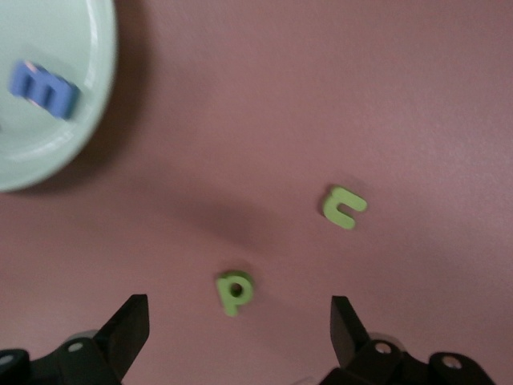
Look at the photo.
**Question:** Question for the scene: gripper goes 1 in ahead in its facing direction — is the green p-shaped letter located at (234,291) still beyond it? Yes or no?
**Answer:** yes

